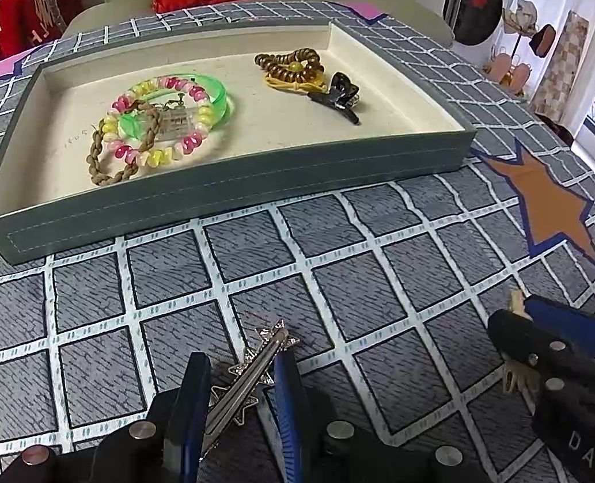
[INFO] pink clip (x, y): Not in the image.
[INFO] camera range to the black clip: 239 mm.
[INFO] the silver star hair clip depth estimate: 119 mm.
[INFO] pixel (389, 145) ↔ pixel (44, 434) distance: 214 mm.
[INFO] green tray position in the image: (228, 200)
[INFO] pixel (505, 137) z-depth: 290 mm.
